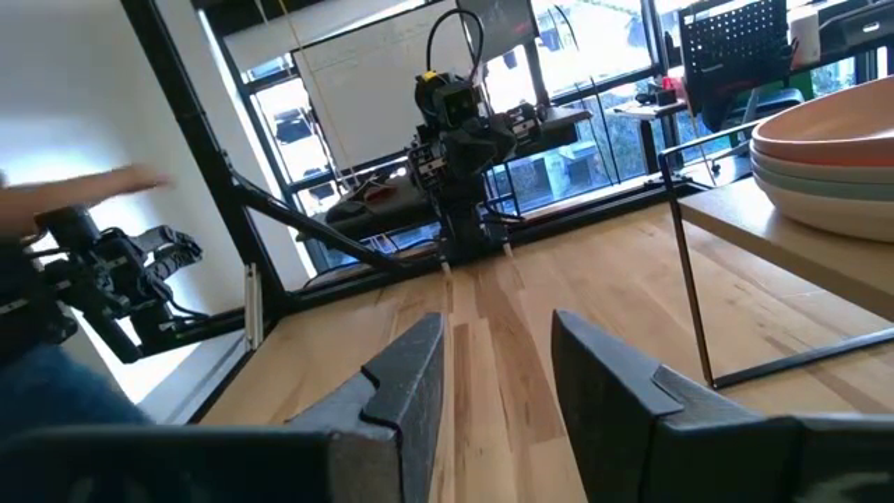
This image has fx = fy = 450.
[request] Find the offset of the off-white plate at pixel (861, 218) from the fingertip point, expressed in the gripper frame. Give it in centimeters. A rough figure will do. Leave out the unit. Count right and down and forward as positive.
[reply] 15, -1, 8
